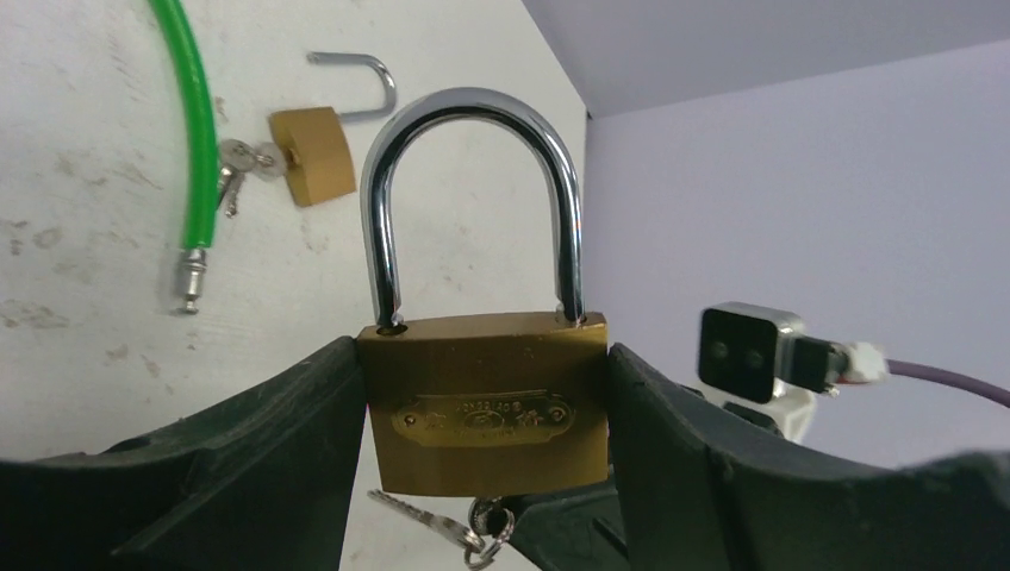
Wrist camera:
Moving your eyes upward from the bottom of the picture, which do you hit first: the brass padlock near (481, 381) or the steel shackle near (478, 104)?
Answer:
The brass padlock
If each object's y is its pixel distance from the top edge of the image, which is farther from zero, the steel shackle near (478, 104) or the brass padlock near (481, 381)?
Answer:
The brass padlock
